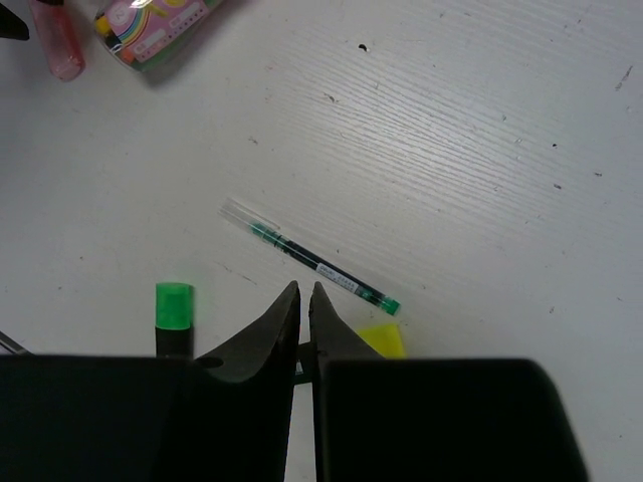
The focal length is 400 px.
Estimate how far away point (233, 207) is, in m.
0.285
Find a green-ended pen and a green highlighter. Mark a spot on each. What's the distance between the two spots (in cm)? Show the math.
Green-ended pen: at (233, 211), depth ≈ 28.5 cm
Green highlighter: at (175, 296), depth ≈ 28.4 cm
Difference in the image plane ≈ 7.5 cm
Depth difference = 28.5 - 28.4 = 0.1 cm
Straight-line distance = √(difference in the image plane² + depth difference²) = √(7.5² + 0.1²) = 7.5 cm
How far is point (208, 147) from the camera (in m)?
0.288
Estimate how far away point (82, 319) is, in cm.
32.4
